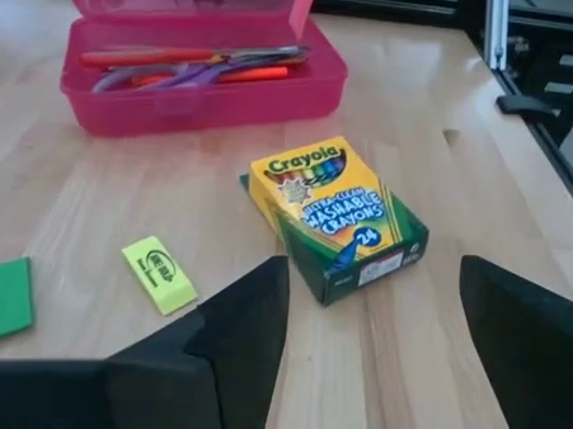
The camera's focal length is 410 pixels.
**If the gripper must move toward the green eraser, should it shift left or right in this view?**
left

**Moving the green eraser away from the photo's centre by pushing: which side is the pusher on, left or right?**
right

